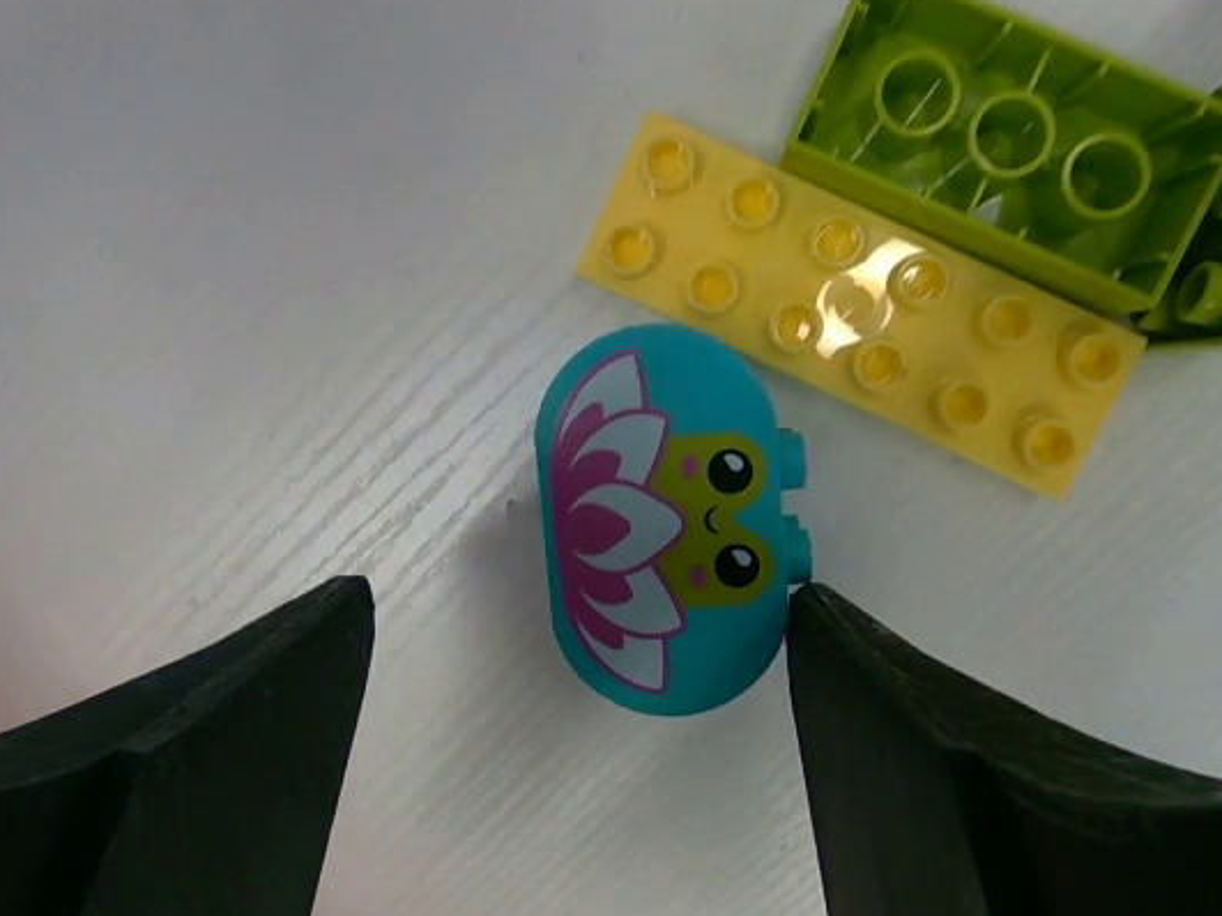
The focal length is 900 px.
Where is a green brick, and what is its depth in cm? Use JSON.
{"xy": [1062, 162], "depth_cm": 13.6}
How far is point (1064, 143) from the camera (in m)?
0.14
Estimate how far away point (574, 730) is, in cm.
17.7
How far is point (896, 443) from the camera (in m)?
0.16
